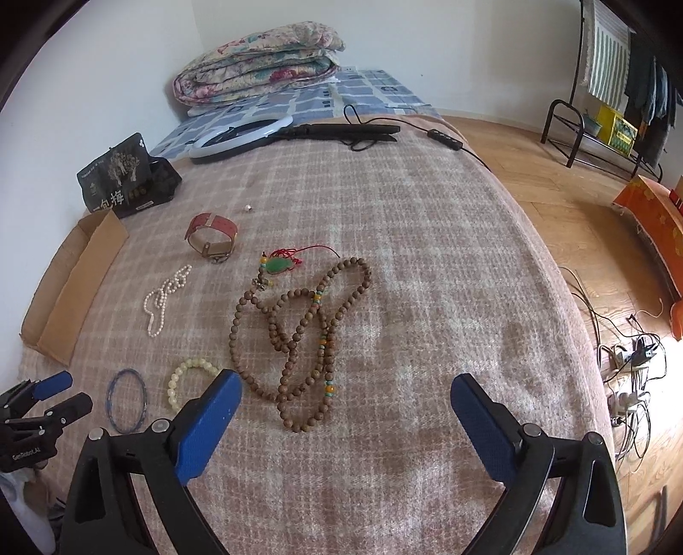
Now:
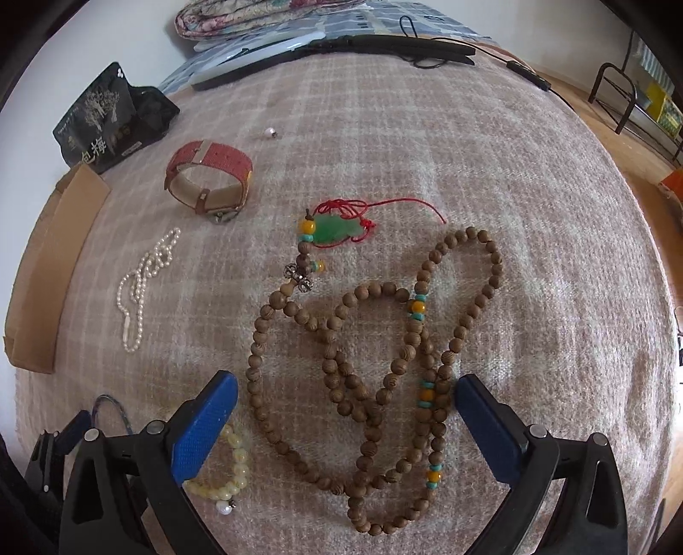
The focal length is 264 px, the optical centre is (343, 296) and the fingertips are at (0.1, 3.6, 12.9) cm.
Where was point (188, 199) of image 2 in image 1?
[198, 247]
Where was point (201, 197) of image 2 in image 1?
[205, 246]
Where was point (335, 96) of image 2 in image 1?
[290, 181]
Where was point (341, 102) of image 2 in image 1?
[294, 185]
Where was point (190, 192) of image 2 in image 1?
[199, 243]
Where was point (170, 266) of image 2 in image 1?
[184, 287]
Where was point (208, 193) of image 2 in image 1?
[209, 244]
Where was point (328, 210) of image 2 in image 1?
[277, 255]
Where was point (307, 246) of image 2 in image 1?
[263, 269]
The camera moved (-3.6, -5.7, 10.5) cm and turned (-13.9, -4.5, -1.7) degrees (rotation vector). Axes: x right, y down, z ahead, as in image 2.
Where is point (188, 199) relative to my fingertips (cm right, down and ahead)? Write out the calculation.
Match in image 1: (198, 247)
Lens distortion: too large to triangulate
Estimated depth ≈ 15.0 cm
Right of the camera ≈ -10.7 cm
Down from the camera ≈ -6.8 cm
From the fingertips = (right, down, depth) - fingertips = (-10.7, -6.8, 15.0) - (0.1, 3.6, 12.9) = (-10.8, -10.4, 2.1) cm
If I closed now, would that point be between the fingertips? no
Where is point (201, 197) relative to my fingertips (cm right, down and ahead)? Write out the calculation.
Match in image 1: (205, 246)
Lens distortion: too large to triangulate
Estimated depth ≈ 15.5 cm
Right of the camera ≈ -10.0 cm
Down from the camera ≈ -7.0 cm
From the fingertips = (right, down, depth) - fingertips = (-10.0, -7.0, 15.5) - (0.1, 3.6, 12.9) = (-10.1, -10.6, 2.6) cm
If I closed now, would that point be between the fingertips? no
